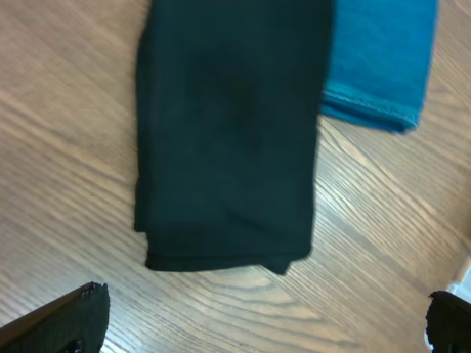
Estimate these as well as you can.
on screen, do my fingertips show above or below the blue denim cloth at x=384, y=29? below
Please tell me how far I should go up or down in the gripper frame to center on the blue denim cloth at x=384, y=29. 6.7 centimetres up
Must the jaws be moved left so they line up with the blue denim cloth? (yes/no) no
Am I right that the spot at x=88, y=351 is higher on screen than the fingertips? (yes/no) no
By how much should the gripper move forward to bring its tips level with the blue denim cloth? 25.4 centimetres
